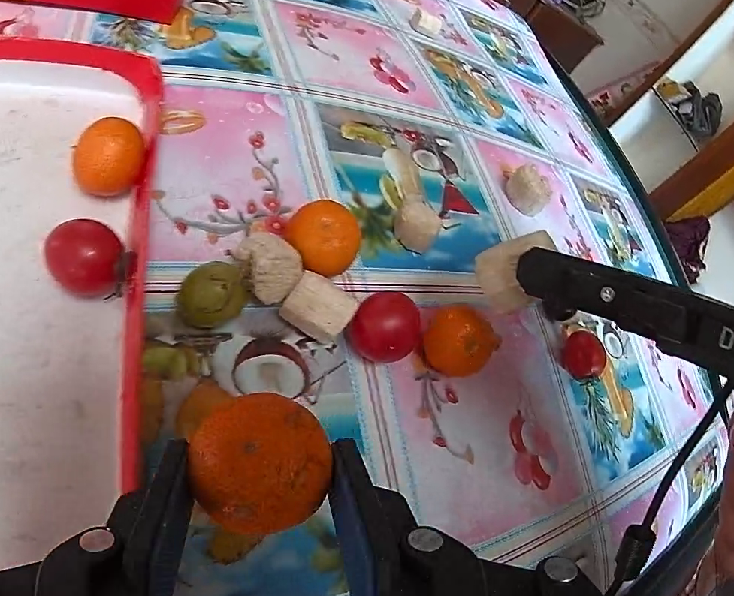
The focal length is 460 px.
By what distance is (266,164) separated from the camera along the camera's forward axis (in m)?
0.244

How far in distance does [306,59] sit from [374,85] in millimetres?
56

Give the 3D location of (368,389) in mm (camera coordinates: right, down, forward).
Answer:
(1, 41, 209)

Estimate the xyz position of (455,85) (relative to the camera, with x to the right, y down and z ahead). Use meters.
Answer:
(0.093, -0.201, 0.408)

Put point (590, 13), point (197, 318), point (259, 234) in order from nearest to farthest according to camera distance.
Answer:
point (197, 318)
point (259, 234)
point (590, 13)

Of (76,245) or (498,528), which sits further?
(498,528)

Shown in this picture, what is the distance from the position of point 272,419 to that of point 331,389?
0.315 ft

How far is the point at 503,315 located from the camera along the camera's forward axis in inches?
11.08

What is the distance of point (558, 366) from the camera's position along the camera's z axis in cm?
28.9

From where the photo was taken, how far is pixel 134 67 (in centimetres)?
20.2

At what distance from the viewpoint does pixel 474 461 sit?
0.221 metres

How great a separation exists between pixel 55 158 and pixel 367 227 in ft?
0.550

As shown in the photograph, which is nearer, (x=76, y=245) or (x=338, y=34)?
(x=76, y=245)

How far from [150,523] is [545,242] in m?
0.174

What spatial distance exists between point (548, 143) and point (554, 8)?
4.185ft

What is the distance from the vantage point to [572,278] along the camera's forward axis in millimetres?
155

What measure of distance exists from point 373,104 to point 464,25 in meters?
0.337

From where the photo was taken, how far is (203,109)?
9.49 inches

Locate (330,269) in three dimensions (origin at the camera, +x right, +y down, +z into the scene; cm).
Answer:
(-1.6, -1.3, 20.6)

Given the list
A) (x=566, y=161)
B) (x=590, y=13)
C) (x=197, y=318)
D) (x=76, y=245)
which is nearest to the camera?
(x=76, y=245)

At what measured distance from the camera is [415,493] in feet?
0.644

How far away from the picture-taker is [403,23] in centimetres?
44.0
